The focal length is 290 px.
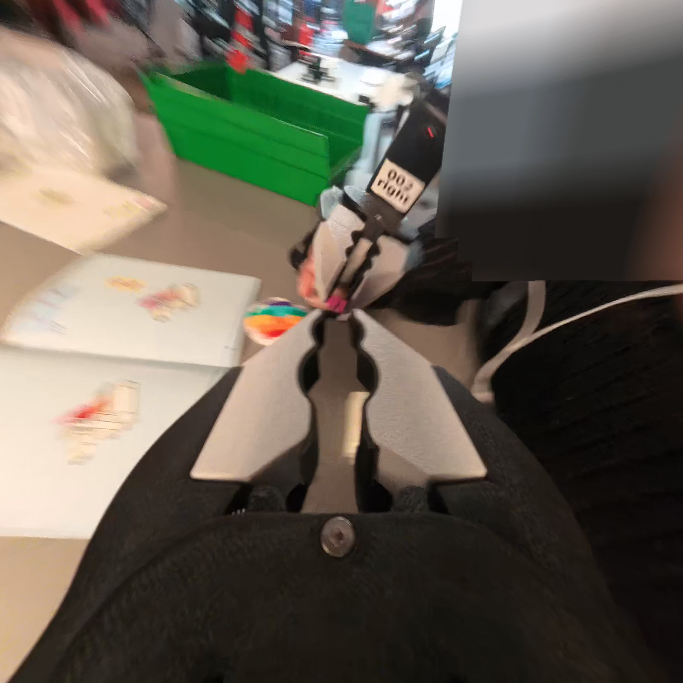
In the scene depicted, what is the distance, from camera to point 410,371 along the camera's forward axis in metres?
0.094

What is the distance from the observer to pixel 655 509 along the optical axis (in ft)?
0.401

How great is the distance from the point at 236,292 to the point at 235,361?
88mm

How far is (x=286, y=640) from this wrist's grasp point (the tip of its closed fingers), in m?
0.126

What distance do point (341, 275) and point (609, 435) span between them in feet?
0.528

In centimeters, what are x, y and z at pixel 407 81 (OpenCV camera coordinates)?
(46.5, -183.9, 202.8)

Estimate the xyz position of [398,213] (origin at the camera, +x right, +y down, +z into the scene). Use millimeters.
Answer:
(52, -117, 261)

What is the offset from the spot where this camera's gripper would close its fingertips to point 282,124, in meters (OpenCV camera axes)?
(-0.076, -0.267, 0.220)

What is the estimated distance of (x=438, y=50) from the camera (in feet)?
10.566

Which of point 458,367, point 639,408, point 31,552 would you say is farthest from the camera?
point 458,367

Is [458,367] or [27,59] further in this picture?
[27,59]

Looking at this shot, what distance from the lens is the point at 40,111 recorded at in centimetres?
32.9

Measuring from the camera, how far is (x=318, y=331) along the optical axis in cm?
12.1

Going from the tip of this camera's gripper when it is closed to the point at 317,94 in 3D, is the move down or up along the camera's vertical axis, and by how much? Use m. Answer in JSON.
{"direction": "up", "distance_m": 0.423}

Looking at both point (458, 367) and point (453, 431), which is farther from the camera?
point (458, 367)

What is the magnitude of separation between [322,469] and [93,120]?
18.87 inches

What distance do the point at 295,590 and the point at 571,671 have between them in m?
0.038

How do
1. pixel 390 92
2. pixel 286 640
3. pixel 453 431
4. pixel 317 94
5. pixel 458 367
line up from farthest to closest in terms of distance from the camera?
pixel 390 92
pixel 317 94
pixel 458 367
pixel 453 431
pixel 286 640

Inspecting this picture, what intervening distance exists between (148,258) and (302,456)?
0.345 metres

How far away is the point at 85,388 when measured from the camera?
0.206 metres

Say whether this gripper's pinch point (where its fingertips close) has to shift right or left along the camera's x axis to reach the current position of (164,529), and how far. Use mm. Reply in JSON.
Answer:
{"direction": "left", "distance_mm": 34}

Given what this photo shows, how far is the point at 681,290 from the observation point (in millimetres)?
146

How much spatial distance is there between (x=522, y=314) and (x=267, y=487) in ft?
0.853

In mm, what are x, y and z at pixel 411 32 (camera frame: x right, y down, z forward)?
(808, -3571, 3312)

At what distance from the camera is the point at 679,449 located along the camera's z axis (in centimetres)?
12.2

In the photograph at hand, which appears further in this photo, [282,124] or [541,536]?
[282,124]

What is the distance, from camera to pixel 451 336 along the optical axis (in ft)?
1.067
